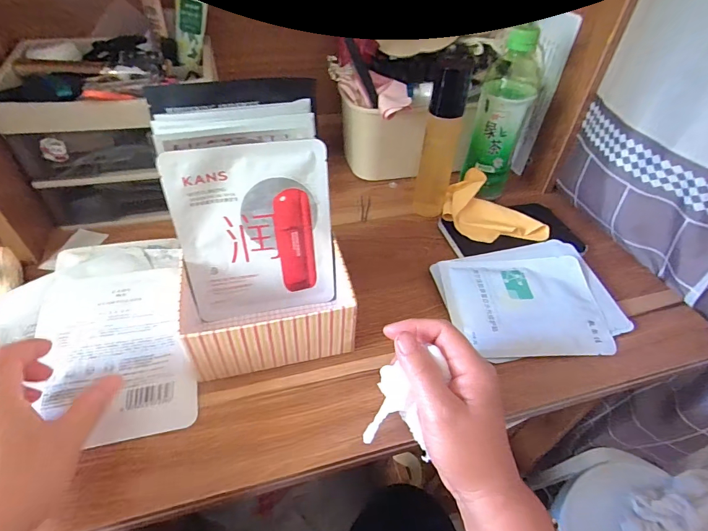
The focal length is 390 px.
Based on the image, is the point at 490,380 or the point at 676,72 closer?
the point at 490,380

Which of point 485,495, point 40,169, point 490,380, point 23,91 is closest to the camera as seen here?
point 485,495

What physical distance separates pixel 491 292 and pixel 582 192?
0.222 meters

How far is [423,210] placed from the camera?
52.2 cm

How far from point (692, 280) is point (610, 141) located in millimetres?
174

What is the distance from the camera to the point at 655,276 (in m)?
0.447

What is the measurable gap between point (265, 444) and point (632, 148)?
0.471 meters

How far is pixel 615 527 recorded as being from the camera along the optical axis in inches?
20.48

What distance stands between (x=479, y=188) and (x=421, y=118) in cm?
11.6

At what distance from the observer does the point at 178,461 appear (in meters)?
0.290

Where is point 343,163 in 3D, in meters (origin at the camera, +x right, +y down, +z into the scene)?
(-0.016, -0.161, 0.609)

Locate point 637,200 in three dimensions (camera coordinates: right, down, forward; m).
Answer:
(0.324, -0.074, 0.441)

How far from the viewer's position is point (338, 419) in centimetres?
32.0

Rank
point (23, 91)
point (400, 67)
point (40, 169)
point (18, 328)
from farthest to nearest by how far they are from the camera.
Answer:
point (400, 67) > point (40, 169) > point (23, 91) > point (18, 328)

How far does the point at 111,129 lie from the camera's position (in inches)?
17.41

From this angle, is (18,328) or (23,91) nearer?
(18,328)

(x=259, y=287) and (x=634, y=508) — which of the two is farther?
(x=634, y=508)

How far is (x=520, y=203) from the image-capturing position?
0.546m

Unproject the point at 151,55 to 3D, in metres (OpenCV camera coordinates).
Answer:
(-0.226, -0.234, 0.430)

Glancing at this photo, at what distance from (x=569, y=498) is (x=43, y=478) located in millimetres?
635

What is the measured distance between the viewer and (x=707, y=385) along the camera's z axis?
0.417 metres

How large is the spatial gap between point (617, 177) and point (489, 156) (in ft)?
0.481

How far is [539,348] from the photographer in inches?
14.77
